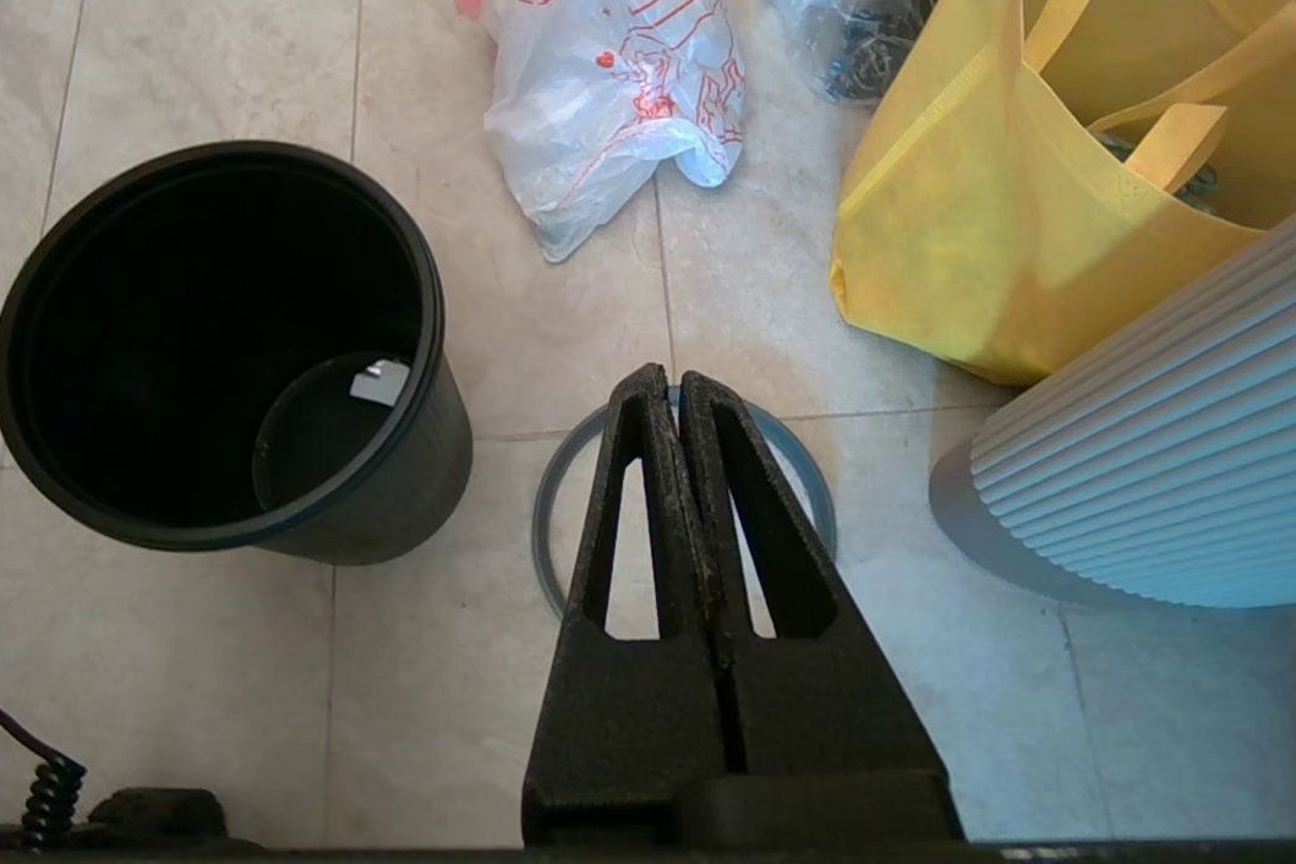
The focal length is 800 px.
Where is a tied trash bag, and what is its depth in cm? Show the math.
Pixel: (622, 92)
Opposite edges: (485, 122), (742, 122)
Span in pixels = 742 - 485 = 257 px
True span ~ 24.1 cm
Distance from the camera = focal length * true span / span in pixels = 800 * 24.1 / 257 = 75.0 cm
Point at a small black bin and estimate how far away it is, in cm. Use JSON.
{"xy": [218, 349], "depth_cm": 66.1}
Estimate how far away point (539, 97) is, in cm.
71.7
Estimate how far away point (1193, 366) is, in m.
0.378
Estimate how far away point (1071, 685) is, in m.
0.650
